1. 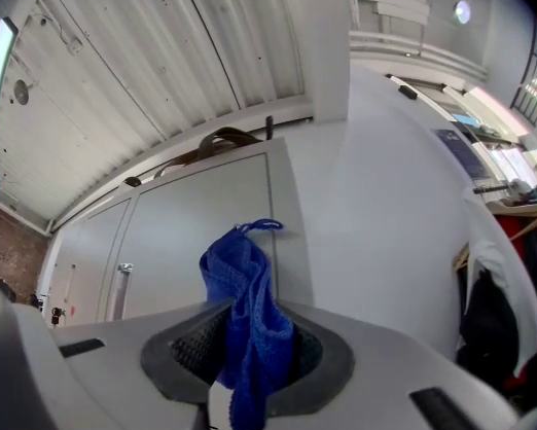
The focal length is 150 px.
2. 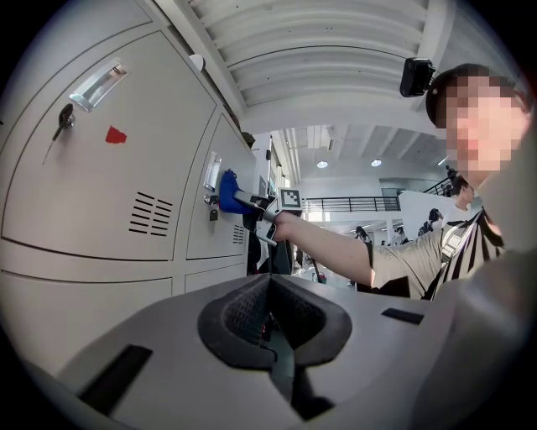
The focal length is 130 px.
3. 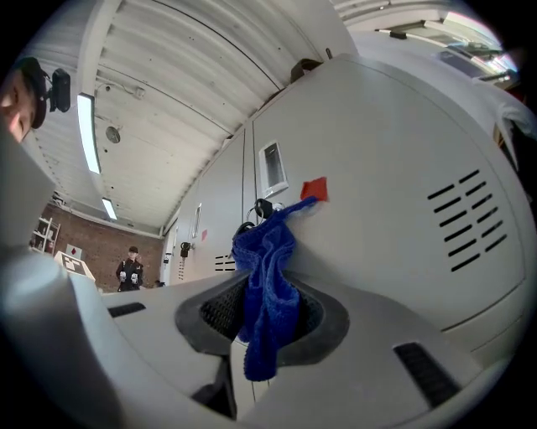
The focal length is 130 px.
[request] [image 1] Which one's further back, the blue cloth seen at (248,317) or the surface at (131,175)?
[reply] the surface at (131,175)
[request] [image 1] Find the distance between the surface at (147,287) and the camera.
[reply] 14.9 centimeters
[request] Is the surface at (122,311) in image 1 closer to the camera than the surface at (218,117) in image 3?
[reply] yes
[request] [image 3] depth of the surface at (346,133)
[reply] 11.7 centimeters
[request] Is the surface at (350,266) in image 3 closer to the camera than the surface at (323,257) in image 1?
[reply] yes
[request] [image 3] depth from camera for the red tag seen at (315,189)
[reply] 12.9 centimeters
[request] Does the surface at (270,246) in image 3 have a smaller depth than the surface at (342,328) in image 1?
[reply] no
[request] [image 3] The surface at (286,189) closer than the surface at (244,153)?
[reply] yes
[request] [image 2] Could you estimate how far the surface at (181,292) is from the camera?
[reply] 19.9 centimeters
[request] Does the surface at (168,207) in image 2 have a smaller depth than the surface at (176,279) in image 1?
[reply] no
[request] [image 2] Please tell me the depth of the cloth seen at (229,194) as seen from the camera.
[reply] 34.5 centimeters
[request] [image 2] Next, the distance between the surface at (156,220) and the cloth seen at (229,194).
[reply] 20.1 centimeters
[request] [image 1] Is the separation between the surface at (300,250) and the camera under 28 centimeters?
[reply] yes
